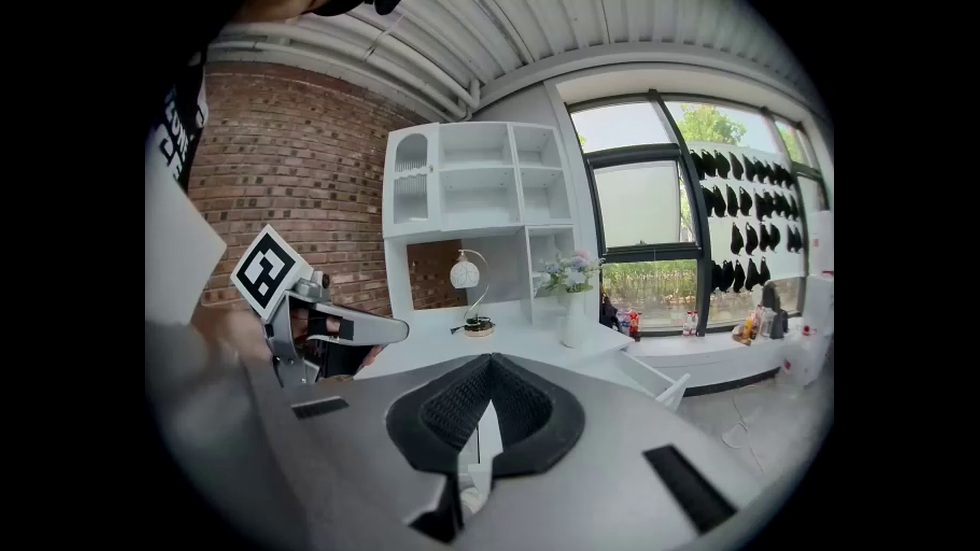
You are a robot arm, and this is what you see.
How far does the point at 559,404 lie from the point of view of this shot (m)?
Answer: The estimated depth of the point at 559,404 from the camera is 0.052 meters.
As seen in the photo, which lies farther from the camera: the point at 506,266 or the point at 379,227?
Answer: Between the point at 506,266 and the point at 379,227, the greater distance from the camera belongs to the point at 506,266.
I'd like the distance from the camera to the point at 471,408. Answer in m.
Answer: From the lens, the point at 471,408 is about 0.080 meters away.
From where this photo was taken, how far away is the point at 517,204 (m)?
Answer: From the lens, the point at 517,204 is about 0.816 meters away.
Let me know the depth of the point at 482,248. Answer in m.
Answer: From the viewpoint of this photo, the point at 482,248 is 1.345 meters away.
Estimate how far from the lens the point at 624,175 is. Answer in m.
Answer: From the viewpoint of this photo, the point at 624,175 is 1.034 meters away.
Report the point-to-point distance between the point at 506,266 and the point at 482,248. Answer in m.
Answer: The point at 482,248 lies at a distance from the point at 506,266 of about 0.249 meters.
